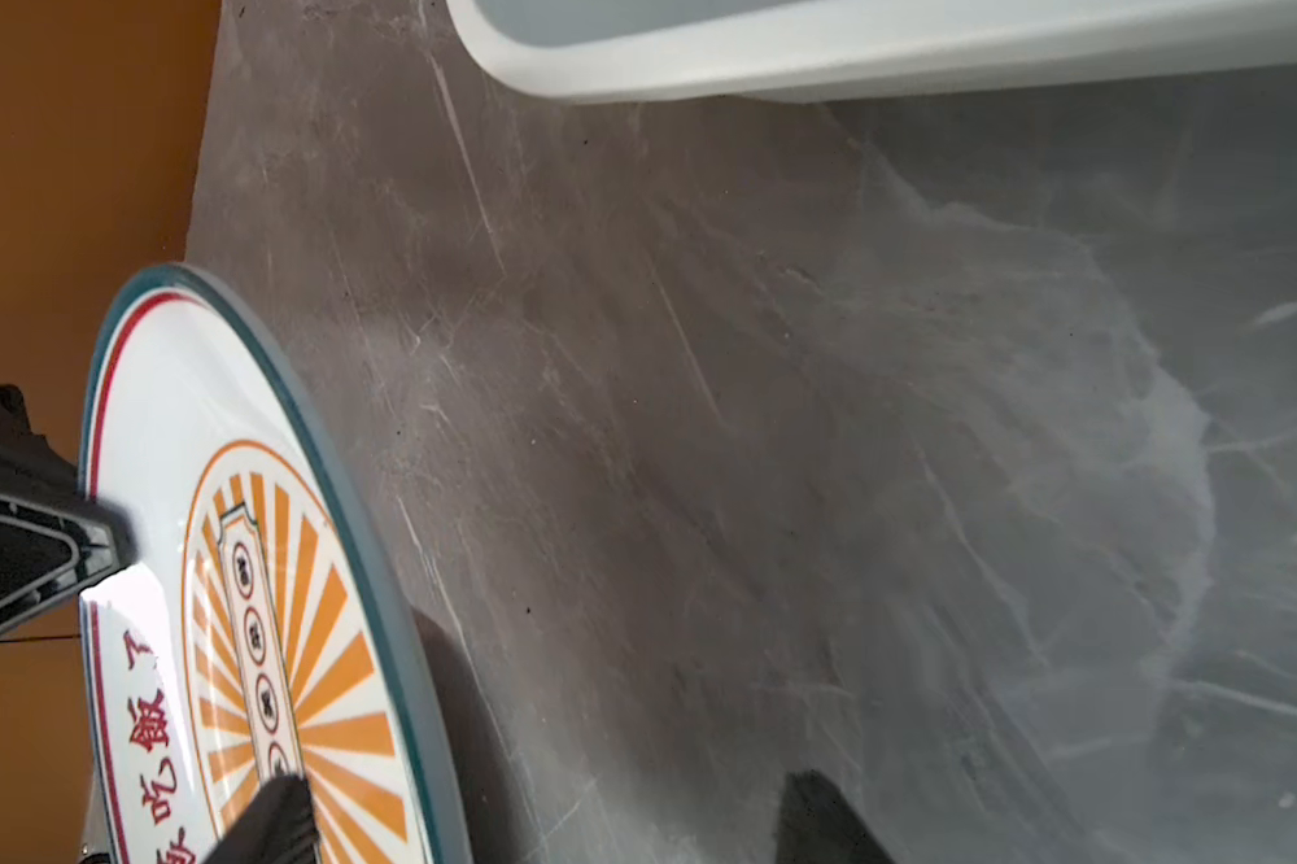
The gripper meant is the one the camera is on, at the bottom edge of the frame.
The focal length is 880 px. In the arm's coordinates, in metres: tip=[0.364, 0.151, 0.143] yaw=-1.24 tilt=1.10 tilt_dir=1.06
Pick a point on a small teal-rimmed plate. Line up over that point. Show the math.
Small teal-rimmed plate: pixel (254, 655)
Where the gripper would land: (1063, 703)
Gap right in the image ~ -0.115 m
Gap up in the image ~ 0.008 m
Image right, in the arm's axes = (cos(yaw), sin(yaw)) = (cos(-1.24), sin(-1.24)) = (0.325, -0.946)
Image up, in the arm's axes = (-sin(yaw), cos(yaw)) = (0.946, 0.325)
Move = gap right * image right + gap up * image up = -0.115 * (0.325, -0.946) + 0.008 * (0.946, 0.325) = (-0.030, 0.111) m
New position = tip + move = (0.364, 0.151) + (-0.030, 0.111) = (0.334, 0.262) m
Length of the move = sqrt((-0.030)**2 + 0.111**2) = 0.115 m
Already lined up (within 0.02 m)? 0.115 >= 0.02, so no
